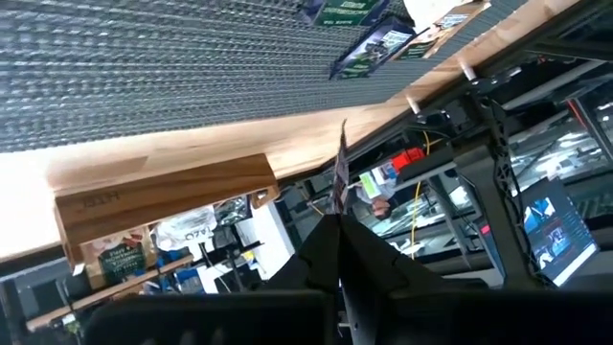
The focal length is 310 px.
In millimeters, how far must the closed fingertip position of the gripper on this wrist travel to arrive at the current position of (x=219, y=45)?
133

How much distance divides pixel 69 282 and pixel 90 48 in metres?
2.94

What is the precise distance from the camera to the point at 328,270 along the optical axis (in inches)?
2.59

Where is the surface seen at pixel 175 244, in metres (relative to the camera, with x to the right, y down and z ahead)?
(-0.167, 0.088, 0.377)

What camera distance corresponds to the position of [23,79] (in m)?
0.14

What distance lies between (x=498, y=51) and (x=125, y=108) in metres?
0.49

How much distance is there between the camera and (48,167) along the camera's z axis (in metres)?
0.23

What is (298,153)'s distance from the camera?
54.8cm

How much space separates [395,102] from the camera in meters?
0.49

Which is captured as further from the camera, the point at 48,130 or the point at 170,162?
the point at 170,162

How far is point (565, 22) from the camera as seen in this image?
40.2 centimetres

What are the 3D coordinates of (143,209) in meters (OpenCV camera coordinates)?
(-0.176, 0.038, 0.320)

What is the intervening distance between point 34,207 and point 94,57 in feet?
0.73

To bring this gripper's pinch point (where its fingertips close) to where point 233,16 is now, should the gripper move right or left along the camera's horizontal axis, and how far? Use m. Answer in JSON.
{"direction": "left", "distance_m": 0.052}

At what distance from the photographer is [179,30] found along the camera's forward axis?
15.4cm

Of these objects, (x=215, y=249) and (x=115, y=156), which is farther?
(x=215, y=249)

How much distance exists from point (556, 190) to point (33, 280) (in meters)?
3.17

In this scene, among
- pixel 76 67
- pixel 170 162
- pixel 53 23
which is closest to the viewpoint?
pixel 53 23

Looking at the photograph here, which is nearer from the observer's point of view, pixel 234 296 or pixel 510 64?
pixel 234 296

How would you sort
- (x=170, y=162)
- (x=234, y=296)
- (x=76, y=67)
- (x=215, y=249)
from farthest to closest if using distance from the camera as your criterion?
1. (x=215, y=249)
2. (x=170, y=162)
3. (x=76, y=67)
4. (x=234, y=296)

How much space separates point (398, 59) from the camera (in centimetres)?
32.1

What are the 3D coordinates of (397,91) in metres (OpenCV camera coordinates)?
(0.122, -0.116, 0.443)

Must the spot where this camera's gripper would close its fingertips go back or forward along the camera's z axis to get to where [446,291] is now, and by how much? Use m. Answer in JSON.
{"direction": "back", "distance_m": 0.071}

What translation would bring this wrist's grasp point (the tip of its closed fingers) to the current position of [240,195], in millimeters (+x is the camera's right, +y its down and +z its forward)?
(-103, 10, 290)

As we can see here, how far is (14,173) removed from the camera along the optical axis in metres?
0.22

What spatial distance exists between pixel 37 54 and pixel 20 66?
0.035ft

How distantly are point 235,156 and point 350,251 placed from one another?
0.34m
